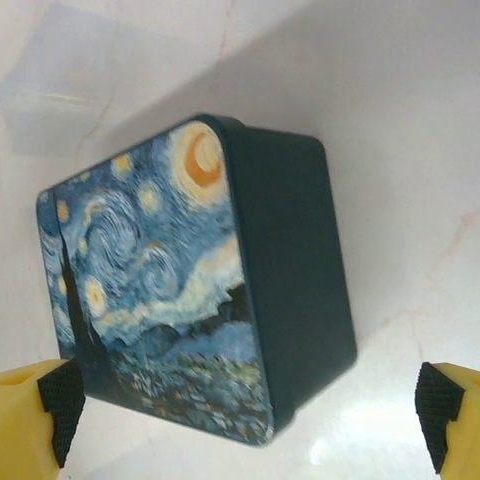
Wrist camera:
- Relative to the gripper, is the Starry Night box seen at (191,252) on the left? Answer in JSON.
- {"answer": true}
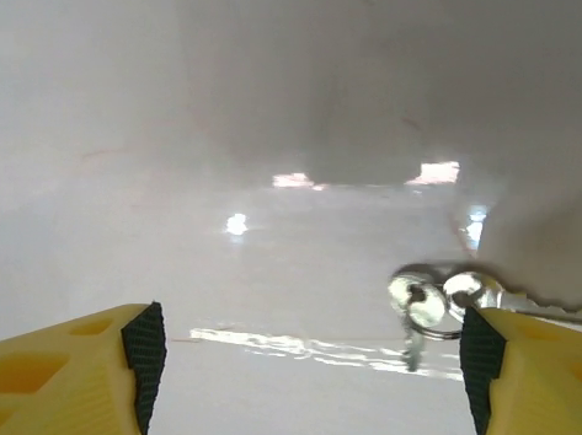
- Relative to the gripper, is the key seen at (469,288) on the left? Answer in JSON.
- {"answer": false}
